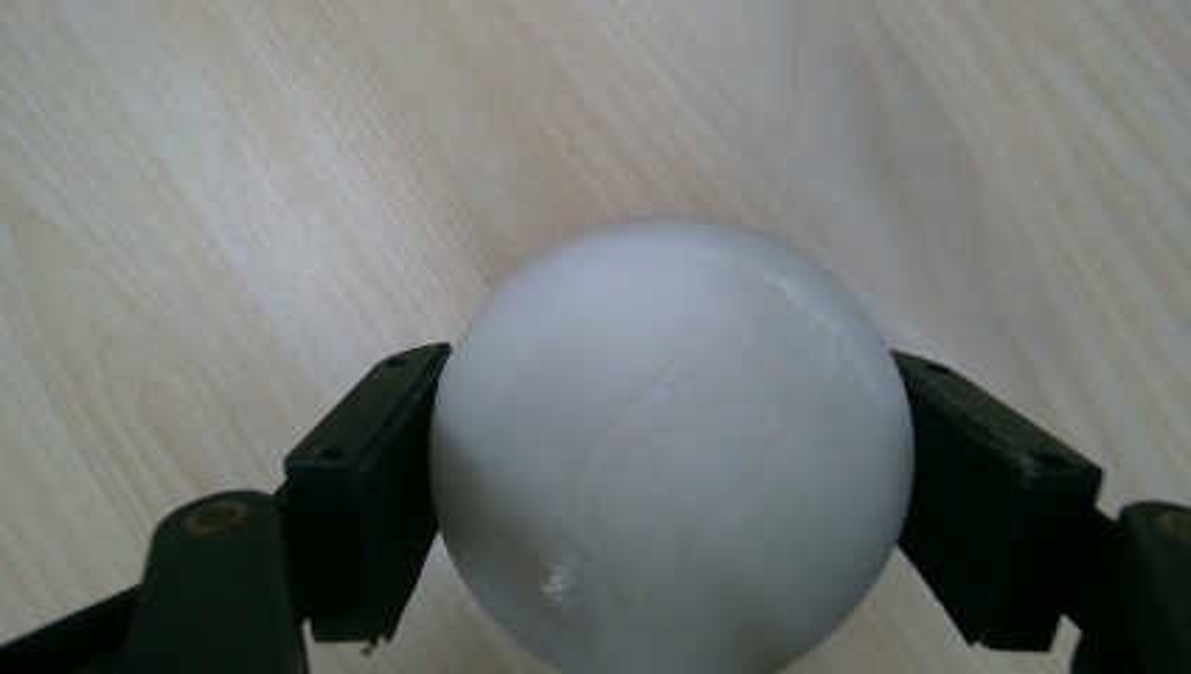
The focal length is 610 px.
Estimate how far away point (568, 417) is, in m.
0.07
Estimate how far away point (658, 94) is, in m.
0.14
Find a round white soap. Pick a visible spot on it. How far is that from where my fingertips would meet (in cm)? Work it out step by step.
Where the fingertips would meet: at (642, 372), depth: about 11.2 cm
Round white soap: at (672, 436), depth: about 7.1 cm
Forward = object depth - fingertip depth = 7.1 - 11.2 = -4.1 cm
Right of the fingertips: about 0.0 cm
Down from the fingertips: about 0.5 cm
Distance = sqrt(forward^2 + right^2 + down^2) = sqrt((-4.1)^2 + 0.0^2 + 0.5^2) = 4.1 cm
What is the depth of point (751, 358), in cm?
7.1
